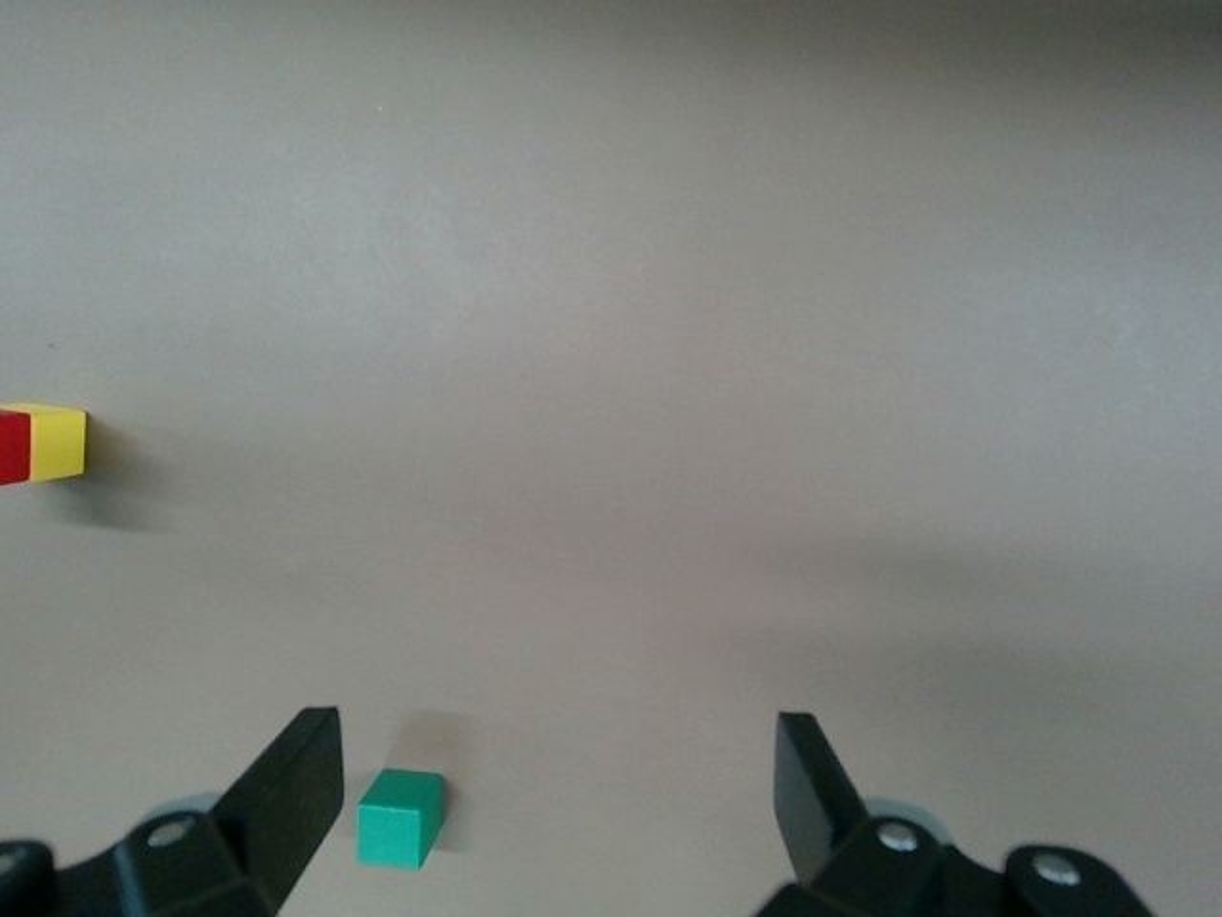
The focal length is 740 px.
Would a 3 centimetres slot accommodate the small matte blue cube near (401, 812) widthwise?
No.
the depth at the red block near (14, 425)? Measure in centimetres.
50.8
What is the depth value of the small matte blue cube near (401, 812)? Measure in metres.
0.537
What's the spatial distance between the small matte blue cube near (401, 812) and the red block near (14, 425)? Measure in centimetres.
38.6
